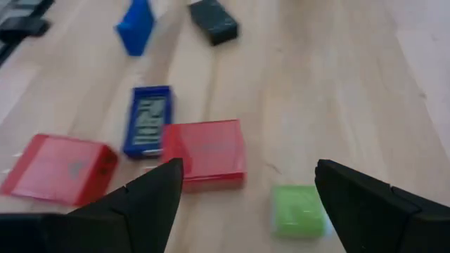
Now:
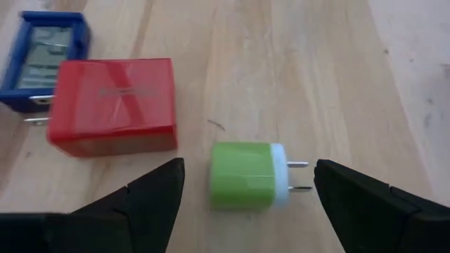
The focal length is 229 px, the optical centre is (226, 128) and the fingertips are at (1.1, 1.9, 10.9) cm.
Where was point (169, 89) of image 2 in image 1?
[240, 144]
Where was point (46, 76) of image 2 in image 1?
[150, 134]
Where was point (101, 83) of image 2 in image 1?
[191, 142]
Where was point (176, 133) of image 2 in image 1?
[245, 178]
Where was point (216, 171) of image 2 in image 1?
[279, 208]
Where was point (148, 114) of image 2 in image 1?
[224, 163]
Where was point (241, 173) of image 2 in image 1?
[298, 209]
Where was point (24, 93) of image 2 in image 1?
[138, 148]
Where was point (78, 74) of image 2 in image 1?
[176, 135]
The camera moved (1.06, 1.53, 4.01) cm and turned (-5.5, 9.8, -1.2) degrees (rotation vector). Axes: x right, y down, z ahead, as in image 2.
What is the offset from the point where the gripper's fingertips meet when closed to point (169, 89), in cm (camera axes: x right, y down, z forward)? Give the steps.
In image 1: (240, 144)
Lens distortion: small
Corrected for the turn = (240, 144) rotated by (5.5, -9.8, 1.2) degrees = (201, 122)
Disparity in y = 122 - 89 = 33 px
Pixels from centre = 122 - 128 = -6 px
Depth = (focal length * move down - pixels from centre * move ahead) / disparity = (229 * 1.53 - (-6) * 4.01) / 33 = (350.37 - (-24.06)) / 33 = 374.43 / 33 = 11.3 cm
Right of the camera = (x - centre x) * depth / focal length = (169 - 226) * 11.3 / 229 = -2.8 cm
Down from the camera = (y - centre y) * depth / focal length = (89 - 128) * 11.3 / 229 = -1.9 cm
From the fingertips = (right, down, depth) - fingertips = (-2.8, -1.9, 11.3) - (1.1, 1.9, 10.9) = (-3.9, -3.8, 0.4) cm
Between the fingers? no
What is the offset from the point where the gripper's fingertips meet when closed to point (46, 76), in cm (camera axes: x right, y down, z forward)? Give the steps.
In image 1: (150, 134)
Lens distortion: small
Corrected for the turn = (150, 134) rotated by (5.5, -9.8, 1.2) degrees = (103, 109)
Disparity in x = 103 - 46 = 57 px
Pixels from centre = 103 - 226 = -123 px
Depth = (focal length * move right - pixels from centre * move ahead) / disparity = (229 * 1.06 - (-123) * 4.01) / 57 = (242.74 - (-493.23)) / 57 = 735.97 / 57 = 12.9 cm
Right of the camera ≈ -10.3 cm
Down from the camera ≈ -3.0 cm
From the fingertips = (right, down, depth) - fingertips = (-10.3, -3.0, 12.9) - (1.1, 1.9, 10.9) = (-11.4, -4.9, 2.0) cm
Between the fingers? no
